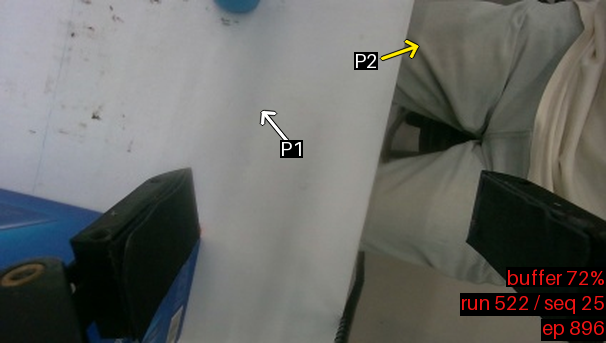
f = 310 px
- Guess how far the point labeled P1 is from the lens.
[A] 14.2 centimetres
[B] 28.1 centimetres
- [B]
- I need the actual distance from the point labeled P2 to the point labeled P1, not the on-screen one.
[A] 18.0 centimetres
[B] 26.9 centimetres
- [B]
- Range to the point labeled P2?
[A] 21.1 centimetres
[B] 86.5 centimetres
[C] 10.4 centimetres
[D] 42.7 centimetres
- [D]
